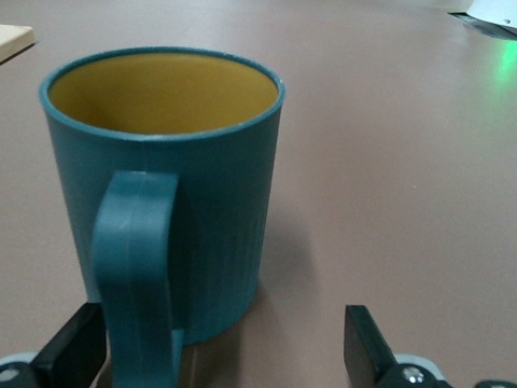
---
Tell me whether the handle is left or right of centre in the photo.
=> left
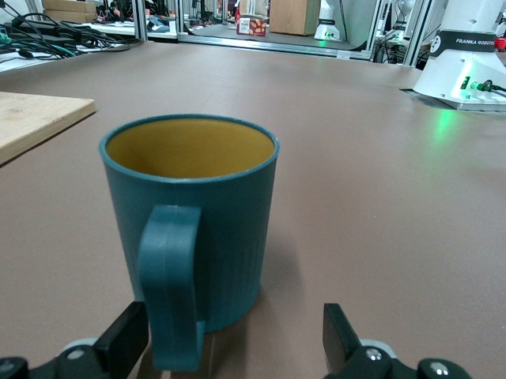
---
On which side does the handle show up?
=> left
